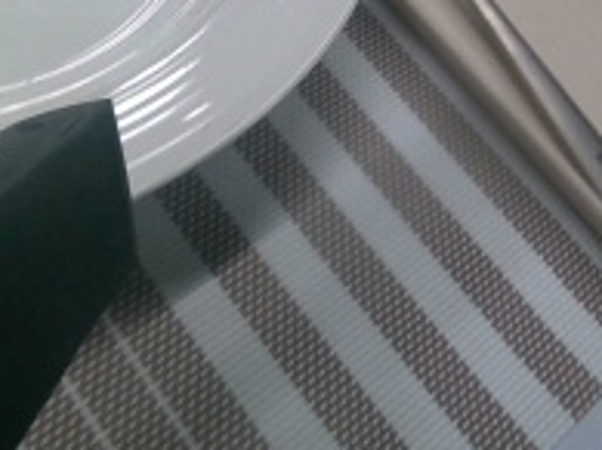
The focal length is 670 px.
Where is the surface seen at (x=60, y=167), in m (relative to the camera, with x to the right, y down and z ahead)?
(-0.025, -0.006, 0.077)

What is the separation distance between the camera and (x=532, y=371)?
155mm

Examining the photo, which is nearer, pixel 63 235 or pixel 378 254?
pixel 63 235

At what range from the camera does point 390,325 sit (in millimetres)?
158

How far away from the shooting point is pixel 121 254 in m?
0.090

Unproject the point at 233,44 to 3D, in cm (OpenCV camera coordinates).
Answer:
(-1.4, -3.9, 14.8)

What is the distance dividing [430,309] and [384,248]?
0.019 m

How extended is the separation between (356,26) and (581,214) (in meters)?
0.082

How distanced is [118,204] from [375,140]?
0.098 m

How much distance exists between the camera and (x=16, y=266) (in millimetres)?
72

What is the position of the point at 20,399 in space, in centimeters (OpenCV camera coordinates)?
(-2.8, 1.8, 7.5)

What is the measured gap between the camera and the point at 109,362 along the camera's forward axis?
0.503 ft

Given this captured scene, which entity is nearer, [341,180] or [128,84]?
[128,84]

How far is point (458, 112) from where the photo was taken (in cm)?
18.0

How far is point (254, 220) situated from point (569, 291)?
81 millimetres

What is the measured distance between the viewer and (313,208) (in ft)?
0.551

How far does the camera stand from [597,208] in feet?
0.538

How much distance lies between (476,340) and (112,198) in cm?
10.0

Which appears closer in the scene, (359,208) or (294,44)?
(294,44)

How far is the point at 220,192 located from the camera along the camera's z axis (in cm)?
16.8

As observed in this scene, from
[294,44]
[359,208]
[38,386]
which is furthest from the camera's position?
[359,208]

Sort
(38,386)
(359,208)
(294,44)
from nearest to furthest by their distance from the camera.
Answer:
(38,386) → (294,44) → (359,208)
